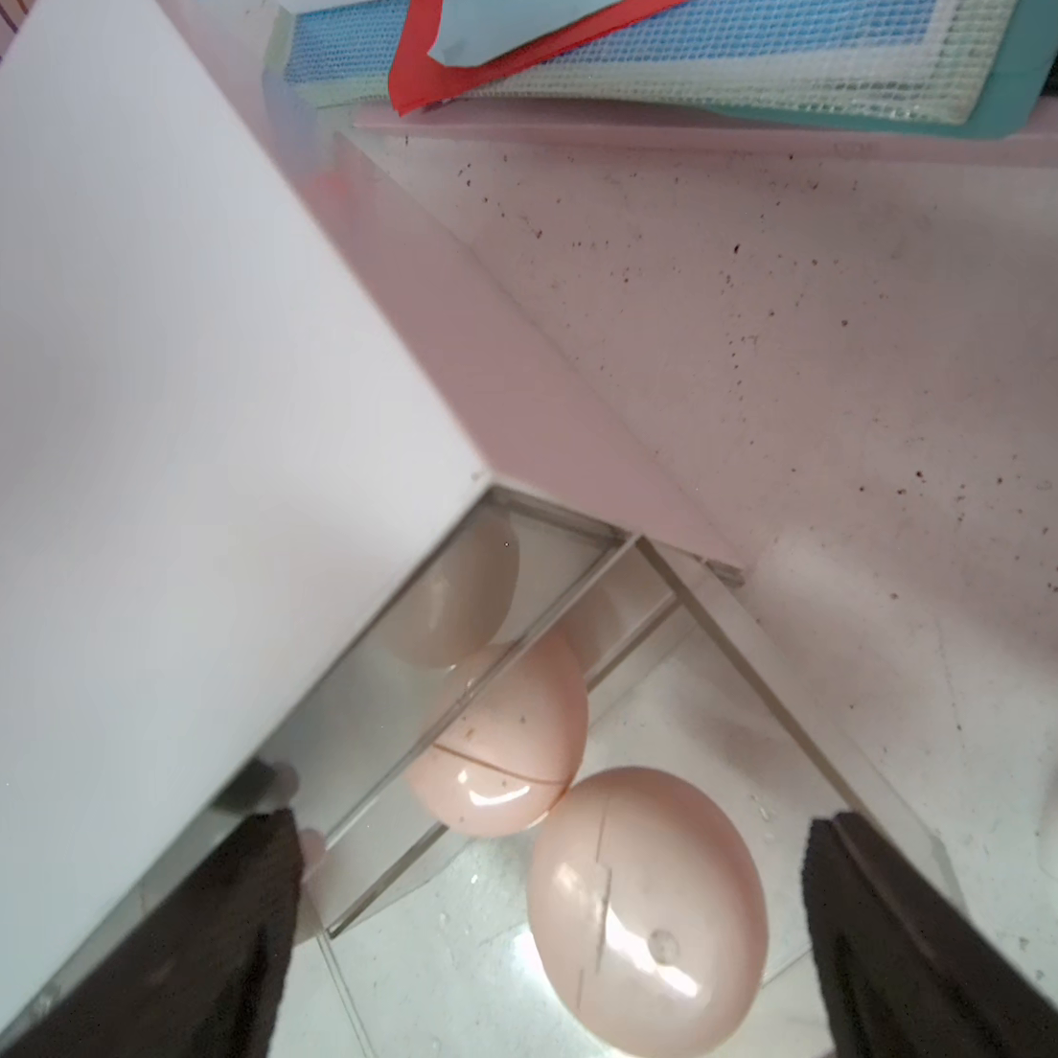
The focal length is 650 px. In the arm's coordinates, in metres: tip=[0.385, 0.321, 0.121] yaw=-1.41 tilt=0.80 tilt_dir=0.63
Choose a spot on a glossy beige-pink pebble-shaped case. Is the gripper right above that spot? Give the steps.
Glossy beige-pink pebble-shaped case: pixel (648, 908)
Where the gripper would land: (649, 801)
Gap right in the picture ≈ 0.001 m
Gap up in the picture ≈ -0.016 m
Picture right, in the arm's axes = (cos(yaw), sin(yaw)) = (cos(-1.41), sin(-1.41)) = (0.160, -0.987)
Picture up, in the arm's axes = (-sin(yaw), cos(yaw)) = (0.987, 0.160)
Move = gap right * picture right + gap up * picture up = 0.001 * (0.160, -0.987) + (-0.016) * (0.987, 0.160) = (-0.016, -0.004) m
Goal = tip + move = (0.385, 0.321) + (-0.016, -0.004) = (0.369, 0.317) m
Distance to move = sqrt((-0.016)^2 + (-0.004)^2) = 0.016 m
Lined up (within 0.02 m)? 0.016 < 0.02, so yes
